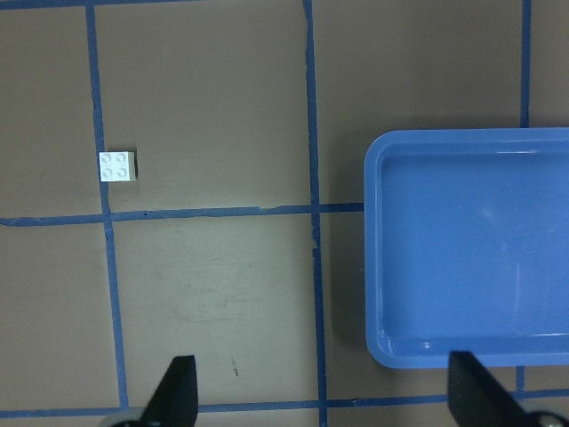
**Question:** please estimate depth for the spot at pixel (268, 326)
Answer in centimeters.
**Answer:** It's roughly 49.3 centimeters from the lens.

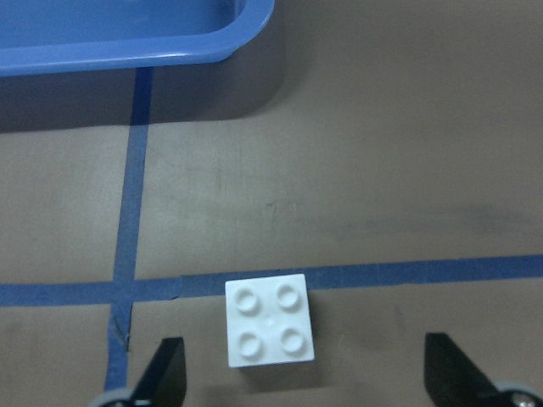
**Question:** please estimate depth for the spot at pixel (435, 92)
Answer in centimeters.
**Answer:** It's roughly 20.8 centimeters from the lens.

